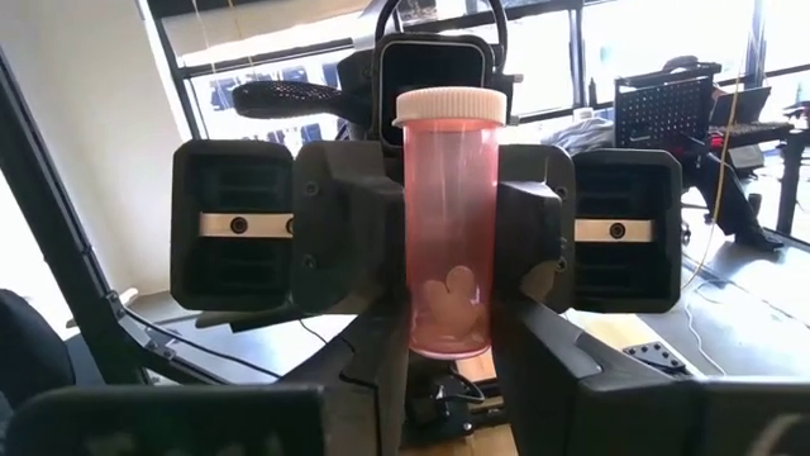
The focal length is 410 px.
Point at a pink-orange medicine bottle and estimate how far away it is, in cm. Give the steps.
Position in the image: (451, 118)
Endpoints: (450, 88), (450, 359)
Size in the image = 359 - 88 = 271 px
Real size ~ 6.4 cm
Distance = focal length * real size / size in the image = 410 * 6.4 / 271 = 9.7 cm
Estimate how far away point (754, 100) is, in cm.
218.4
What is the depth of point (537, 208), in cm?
9.7
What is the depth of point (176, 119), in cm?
313.2
